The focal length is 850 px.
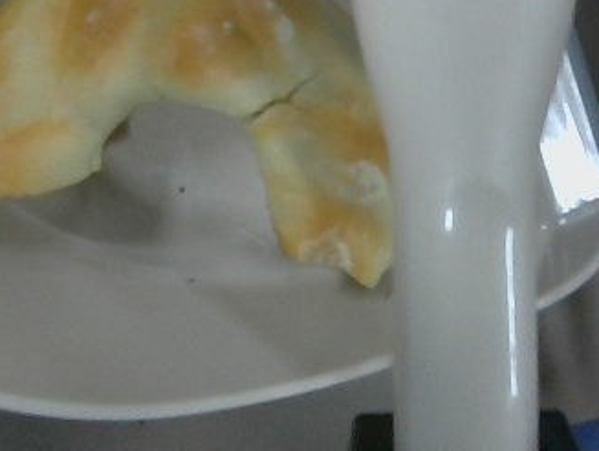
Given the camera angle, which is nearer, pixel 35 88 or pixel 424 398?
pixel 424 398

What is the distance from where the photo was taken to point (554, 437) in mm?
144

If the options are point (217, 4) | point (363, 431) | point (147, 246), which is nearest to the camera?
point (363, 431)

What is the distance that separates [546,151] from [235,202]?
80 millimetres

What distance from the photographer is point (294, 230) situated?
0.195 metres

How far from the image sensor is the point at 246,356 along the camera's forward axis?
217 mm

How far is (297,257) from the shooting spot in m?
0.198

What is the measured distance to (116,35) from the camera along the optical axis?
0.614 ft

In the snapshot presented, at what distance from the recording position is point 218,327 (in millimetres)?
219

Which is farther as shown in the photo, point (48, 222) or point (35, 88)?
point (48, 222)

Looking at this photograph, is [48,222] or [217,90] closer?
[217,90]

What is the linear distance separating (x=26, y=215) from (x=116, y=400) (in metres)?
0.052

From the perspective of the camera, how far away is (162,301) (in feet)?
0.722

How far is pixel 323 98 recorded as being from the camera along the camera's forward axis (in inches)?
7.50

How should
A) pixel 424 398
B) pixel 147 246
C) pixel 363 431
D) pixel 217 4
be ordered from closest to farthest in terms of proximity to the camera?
pixel 424 398 → pixel 363 431 → pixel 217 4 → pixel 147 246

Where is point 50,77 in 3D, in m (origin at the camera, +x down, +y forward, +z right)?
(-0.033, 0.195, -0.055)

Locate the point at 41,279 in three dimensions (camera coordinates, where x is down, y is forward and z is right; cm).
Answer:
(1.3, 21.6, -6.2)

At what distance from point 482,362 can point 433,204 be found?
2.5 cm

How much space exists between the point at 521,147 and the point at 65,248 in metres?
0.135

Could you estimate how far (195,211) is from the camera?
22.3 centimetres

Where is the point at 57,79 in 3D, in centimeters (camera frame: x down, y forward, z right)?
(-3.3, 19.4, -5.3)

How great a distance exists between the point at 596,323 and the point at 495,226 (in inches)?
4.47

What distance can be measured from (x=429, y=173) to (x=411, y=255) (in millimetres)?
13
